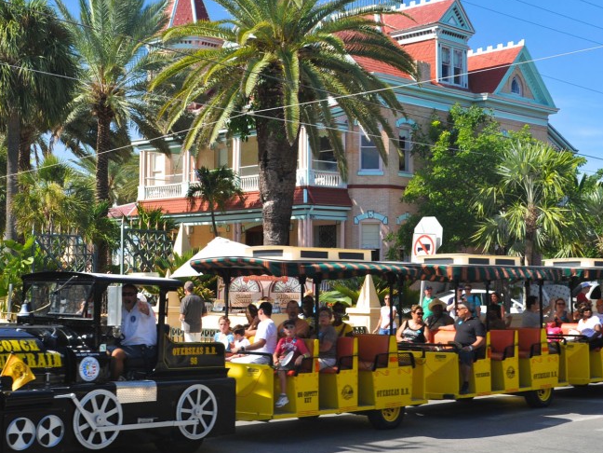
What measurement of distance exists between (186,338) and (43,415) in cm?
1102

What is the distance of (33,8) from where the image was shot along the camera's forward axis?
31570 millimetres

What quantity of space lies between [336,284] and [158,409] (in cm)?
1773

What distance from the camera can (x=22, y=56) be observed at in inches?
1239

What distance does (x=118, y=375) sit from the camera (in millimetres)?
10120

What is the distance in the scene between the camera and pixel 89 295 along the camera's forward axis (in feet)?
33.2

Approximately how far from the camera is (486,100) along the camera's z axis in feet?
131

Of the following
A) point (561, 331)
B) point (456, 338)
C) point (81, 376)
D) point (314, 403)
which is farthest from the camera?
point (561, 331)

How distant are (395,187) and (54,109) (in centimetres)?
1326

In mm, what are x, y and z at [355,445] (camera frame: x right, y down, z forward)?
(669, 2678, 11695)

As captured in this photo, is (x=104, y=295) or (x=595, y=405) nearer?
(x=104, y=295)

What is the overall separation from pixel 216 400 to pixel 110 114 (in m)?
24.9

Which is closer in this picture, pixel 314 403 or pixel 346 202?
pixel 314 403

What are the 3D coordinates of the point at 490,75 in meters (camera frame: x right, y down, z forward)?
(8.29, -6.62, 41.29)

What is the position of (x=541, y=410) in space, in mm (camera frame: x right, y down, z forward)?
(3858, 2957, 15312)

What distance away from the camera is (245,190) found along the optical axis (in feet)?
127

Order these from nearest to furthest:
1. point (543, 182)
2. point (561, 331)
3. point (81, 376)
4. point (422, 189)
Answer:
point (81, 376)
point (561, 331)
point (543, 182)
point (422, 189)

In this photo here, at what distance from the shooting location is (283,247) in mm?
12387

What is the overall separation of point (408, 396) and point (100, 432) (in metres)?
5.06

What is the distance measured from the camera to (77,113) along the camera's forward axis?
34056 mm

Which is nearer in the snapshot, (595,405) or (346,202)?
(595,405)

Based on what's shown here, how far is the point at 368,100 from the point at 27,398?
19.3m

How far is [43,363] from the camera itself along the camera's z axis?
31.0 feet
